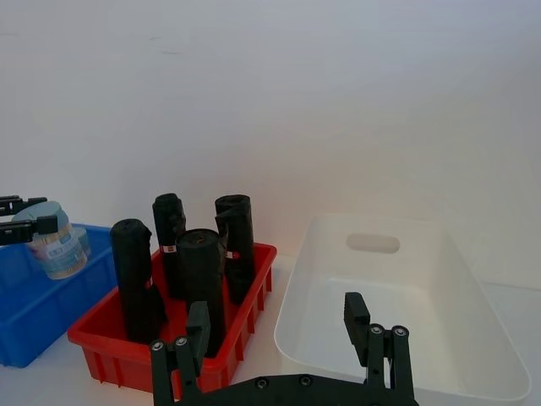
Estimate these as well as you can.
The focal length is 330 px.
Where in the image can you see a white box?
(474, 297)
Of the point at (244, 124) and the point at (16, 235), which one is farther from the camera?
the point at (244, 124)
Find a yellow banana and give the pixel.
no yellow banana in this image
